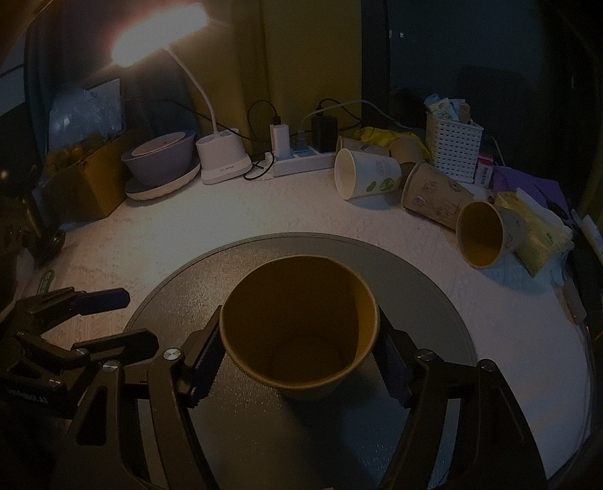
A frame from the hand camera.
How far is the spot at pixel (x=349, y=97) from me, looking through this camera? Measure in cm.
38.3
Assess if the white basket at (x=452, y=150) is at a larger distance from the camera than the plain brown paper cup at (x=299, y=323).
yes
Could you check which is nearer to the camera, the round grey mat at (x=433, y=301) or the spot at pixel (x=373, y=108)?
round grey mat at (x=433, y=301)
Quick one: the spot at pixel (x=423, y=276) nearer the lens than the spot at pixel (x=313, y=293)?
no
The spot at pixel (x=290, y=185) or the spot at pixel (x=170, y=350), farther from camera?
spot at pixel (x=290, y=185)
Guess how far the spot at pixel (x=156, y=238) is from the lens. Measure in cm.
28.9
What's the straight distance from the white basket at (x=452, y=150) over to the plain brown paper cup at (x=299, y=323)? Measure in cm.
40.4
